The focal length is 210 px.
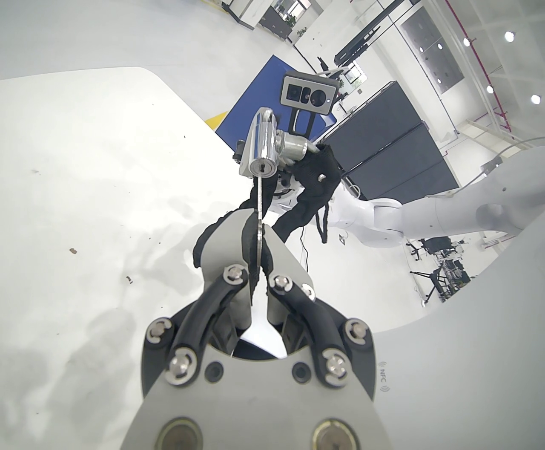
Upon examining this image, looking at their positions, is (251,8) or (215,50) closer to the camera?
(215,50)

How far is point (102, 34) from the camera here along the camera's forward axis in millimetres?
1440

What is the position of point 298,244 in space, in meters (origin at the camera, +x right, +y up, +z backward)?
(0.390, -0.161, -2.085)

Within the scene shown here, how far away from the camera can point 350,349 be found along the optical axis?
6.6 cm

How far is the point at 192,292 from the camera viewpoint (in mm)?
350

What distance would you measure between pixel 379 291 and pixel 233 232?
345.3cm

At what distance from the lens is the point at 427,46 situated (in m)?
4.204

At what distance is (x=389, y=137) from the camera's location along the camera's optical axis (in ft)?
10.795

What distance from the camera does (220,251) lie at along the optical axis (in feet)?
0.343

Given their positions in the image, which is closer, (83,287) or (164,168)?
(83,287)

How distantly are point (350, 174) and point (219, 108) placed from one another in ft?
9.133

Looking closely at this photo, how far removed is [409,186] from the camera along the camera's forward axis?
3.639m

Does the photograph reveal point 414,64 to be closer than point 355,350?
No

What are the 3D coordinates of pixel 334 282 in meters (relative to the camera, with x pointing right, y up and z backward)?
(0.827, -0.605, -2.266)

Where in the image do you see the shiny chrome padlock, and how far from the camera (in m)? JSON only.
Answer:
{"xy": [263, 140], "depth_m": 0.145}

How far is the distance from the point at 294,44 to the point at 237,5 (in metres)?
1.822

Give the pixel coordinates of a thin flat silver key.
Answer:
(259, 205)

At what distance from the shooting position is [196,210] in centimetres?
44.7

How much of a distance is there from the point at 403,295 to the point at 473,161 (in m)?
4.224
